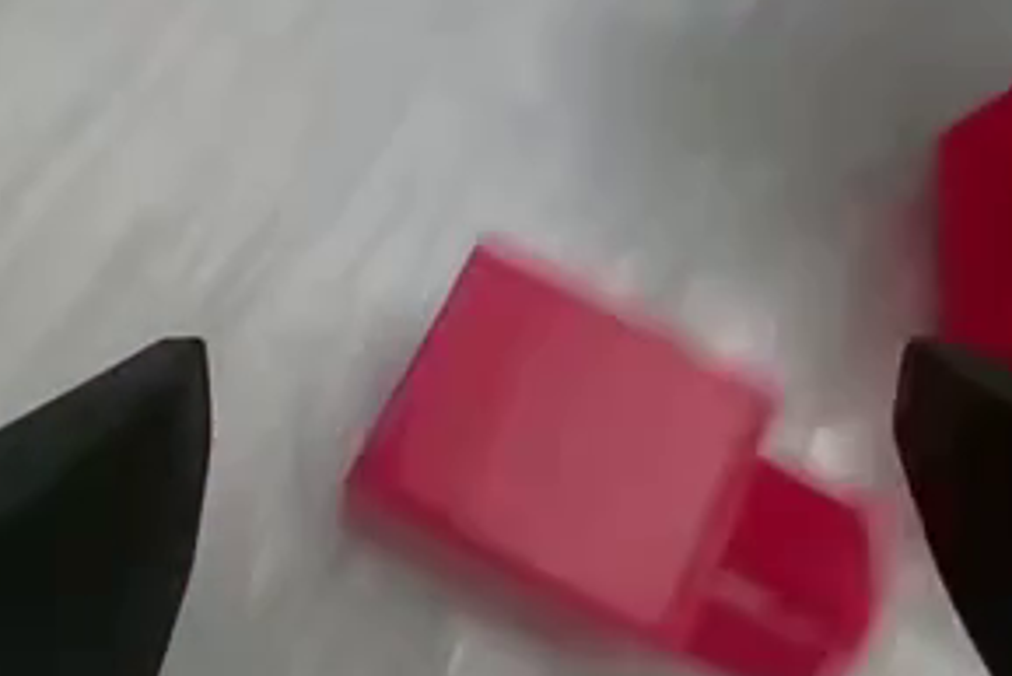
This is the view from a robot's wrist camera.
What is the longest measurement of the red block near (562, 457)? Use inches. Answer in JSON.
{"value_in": 2.4}
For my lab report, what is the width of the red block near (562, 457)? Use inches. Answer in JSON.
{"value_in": 1.2}
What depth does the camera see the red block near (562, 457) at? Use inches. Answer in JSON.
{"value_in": 4.9}
